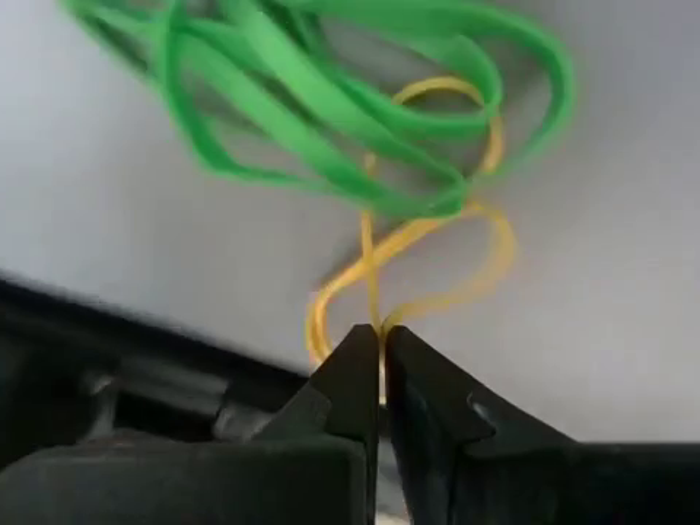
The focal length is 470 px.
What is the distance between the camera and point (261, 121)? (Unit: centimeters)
The depth is 8.6 centimeters.

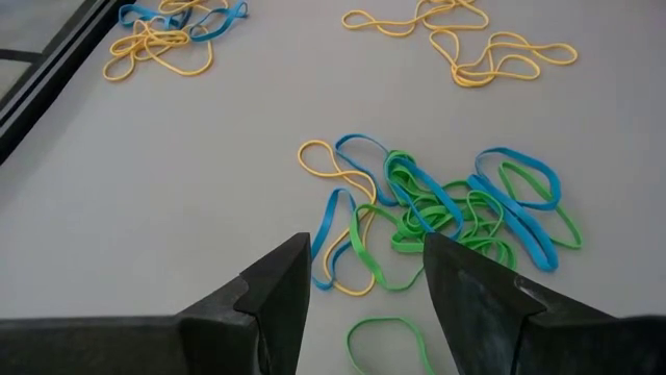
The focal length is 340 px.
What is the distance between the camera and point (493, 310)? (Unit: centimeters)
The depth is 6.7 centimeters.

